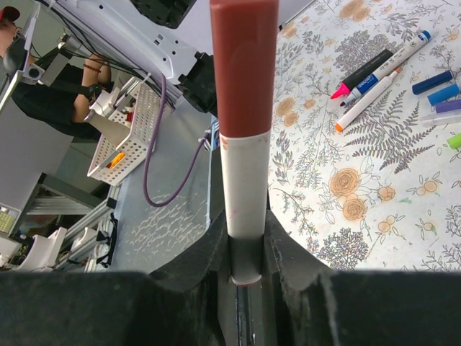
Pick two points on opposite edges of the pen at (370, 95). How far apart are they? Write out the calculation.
Physical size: about 11.5 cm
Edge pixels: (336, 129), (401, 67)
Size in the image = sqrt((401 - 336)^2 + (129 - 67)^2) = 90 px
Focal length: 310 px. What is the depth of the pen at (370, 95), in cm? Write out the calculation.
Depth = focal length * physical size / size in the image = 310 * 11.5 / 90 = 39.6 cm
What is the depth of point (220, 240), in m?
0.101
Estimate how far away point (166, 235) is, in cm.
60.2
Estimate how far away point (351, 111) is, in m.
0.419
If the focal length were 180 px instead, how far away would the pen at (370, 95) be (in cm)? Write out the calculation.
Depth = focal length * physical size / size in the image = 180 * 11.5 / 90 = 23.0 cm
